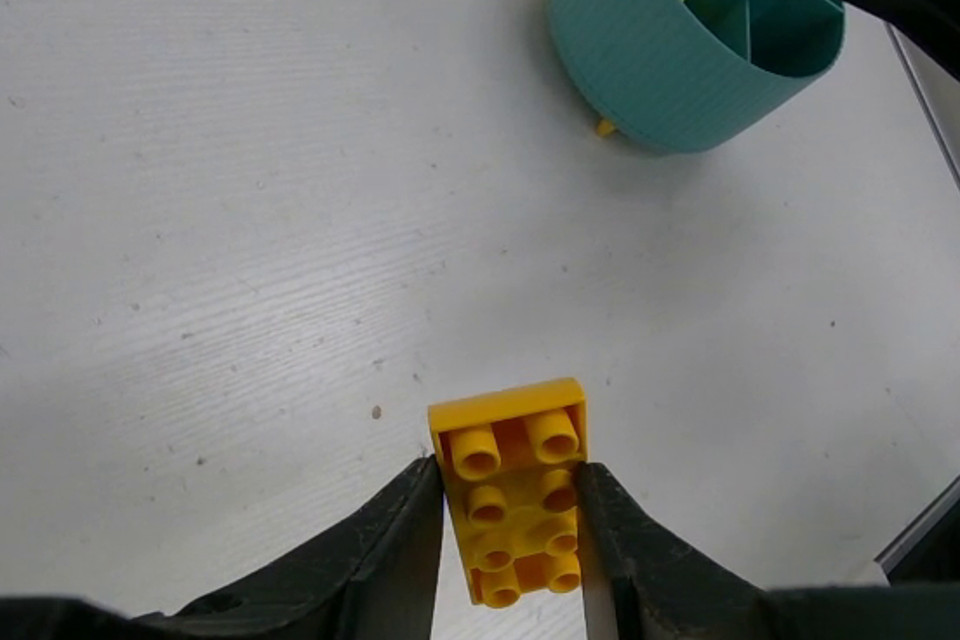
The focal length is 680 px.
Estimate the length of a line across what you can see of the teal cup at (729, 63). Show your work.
Physical size ≈ 14.4 cm
Opposite edges: (564, 63), (832, 63)
Size in pixels = 832 - 564 = 268 px
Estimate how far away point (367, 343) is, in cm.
29.5
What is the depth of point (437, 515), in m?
0.143
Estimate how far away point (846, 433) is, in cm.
44.4
